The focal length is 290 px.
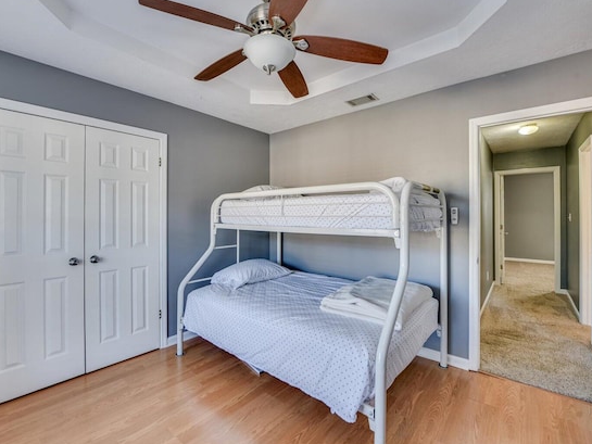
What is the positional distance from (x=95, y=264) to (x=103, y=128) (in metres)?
1.13

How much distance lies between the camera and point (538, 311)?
12.6 feet

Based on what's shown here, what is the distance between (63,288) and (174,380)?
111 centimetres

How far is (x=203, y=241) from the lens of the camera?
122 inches

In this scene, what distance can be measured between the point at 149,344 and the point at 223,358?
735 millimetres

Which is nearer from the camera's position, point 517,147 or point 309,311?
point 309,311

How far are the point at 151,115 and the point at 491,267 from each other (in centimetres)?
534

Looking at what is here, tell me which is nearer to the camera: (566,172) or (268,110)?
(268,110)

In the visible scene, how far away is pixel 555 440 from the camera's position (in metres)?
1.64

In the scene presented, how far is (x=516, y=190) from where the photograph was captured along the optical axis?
24.3 feet

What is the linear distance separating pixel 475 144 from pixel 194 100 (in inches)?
99.7

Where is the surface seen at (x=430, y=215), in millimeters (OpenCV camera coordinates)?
(970, -47, 2084)

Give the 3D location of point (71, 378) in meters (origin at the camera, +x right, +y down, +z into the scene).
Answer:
(-1.76, 1.22, 2.21)

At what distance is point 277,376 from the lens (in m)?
1.85

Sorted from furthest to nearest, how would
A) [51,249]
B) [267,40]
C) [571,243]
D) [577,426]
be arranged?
[571,243] > [51,249] > [577,426] > [267,40]

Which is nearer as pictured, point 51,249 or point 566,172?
point 51,249

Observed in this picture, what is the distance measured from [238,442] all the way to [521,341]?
9.49 feet

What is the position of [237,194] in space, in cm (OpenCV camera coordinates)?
(-53, -24, 255)

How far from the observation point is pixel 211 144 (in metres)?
3.15

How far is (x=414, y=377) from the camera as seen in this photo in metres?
2.29

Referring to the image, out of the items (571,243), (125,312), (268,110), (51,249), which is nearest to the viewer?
(51,249)

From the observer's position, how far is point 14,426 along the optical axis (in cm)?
173

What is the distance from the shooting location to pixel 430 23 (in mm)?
1849
